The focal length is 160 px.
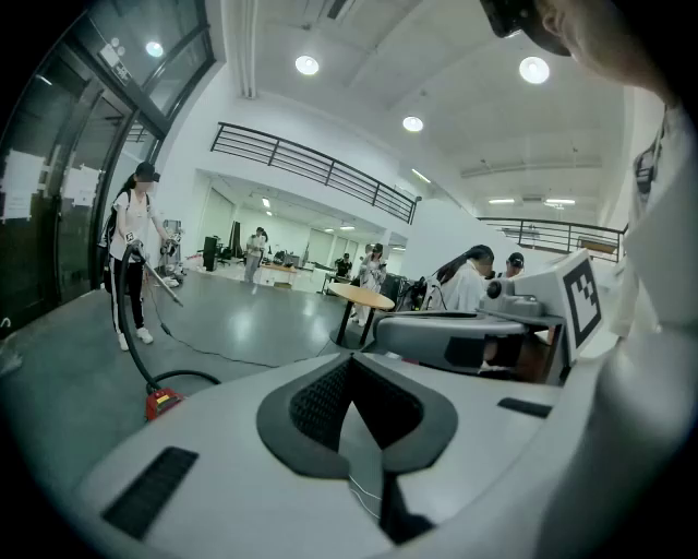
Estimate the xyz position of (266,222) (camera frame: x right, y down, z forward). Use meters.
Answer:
(-3.697, -2.409, 6.632)

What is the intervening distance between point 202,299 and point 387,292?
13.291 ft

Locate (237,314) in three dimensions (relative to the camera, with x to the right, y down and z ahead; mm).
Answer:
(-1640, 556, 2086)

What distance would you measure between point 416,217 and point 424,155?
2153 millimetres

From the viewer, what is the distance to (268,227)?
6712 millimetres

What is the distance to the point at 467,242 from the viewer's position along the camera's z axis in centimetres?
338.9

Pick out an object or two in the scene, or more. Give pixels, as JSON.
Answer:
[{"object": "vacuum", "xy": [161, 403]}]

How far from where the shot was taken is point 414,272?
4.478m

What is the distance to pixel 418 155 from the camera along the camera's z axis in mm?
4361

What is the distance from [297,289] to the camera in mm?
4354

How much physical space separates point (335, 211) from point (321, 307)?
99.80 inches

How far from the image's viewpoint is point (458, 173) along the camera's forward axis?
16.227 feet

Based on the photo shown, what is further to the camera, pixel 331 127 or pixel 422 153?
pixel 422 153

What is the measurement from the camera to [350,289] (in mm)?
2399

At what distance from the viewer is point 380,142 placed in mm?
4011

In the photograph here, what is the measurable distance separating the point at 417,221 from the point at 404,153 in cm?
219.3

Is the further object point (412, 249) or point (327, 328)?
point (412, 249)

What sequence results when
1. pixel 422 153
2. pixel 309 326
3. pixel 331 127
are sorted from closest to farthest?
pixel 309 326, pixel 331 127, pixel 422 153
